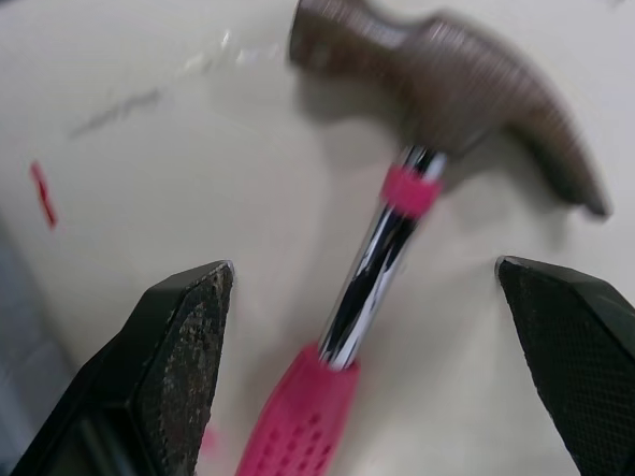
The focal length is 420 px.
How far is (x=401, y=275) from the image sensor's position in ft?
0.34

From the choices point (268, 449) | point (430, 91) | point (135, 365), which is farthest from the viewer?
point (268, 449)

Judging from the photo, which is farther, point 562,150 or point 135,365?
point 562,150

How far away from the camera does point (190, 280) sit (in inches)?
3.21

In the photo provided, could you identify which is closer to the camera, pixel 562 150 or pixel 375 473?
pixel 562 150

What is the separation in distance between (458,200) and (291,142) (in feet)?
0.14

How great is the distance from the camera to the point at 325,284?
0.11 meters

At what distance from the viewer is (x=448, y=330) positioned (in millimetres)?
107

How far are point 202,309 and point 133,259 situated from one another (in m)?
0.04

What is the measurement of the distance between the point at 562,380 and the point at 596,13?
0.258ft

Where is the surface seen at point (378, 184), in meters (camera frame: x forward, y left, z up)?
(0.100, -0.015, 0.013)

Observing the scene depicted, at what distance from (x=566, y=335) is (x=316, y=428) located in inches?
2.36

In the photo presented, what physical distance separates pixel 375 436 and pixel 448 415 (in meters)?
0.02

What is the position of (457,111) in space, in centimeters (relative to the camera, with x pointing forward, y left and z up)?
(8.2, -2.8, 2.5)

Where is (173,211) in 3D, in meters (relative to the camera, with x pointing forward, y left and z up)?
(0.111, 0.037, 0.007)

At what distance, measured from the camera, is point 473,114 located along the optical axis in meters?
0.08

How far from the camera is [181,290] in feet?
0.24

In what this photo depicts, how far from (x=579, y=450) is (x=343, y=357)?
4.9 cm

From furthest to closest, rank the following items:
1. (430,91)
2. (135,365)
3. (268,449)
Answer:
1. (268,449)
2. (430,91)
3. (135,365)

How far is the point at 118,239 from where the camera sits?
115 mm

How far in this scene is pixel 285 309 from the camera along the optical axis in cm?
11.1

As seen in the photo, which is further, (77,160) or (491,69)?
(77,160)

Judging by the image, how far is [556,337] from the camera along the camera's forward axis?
0.08m
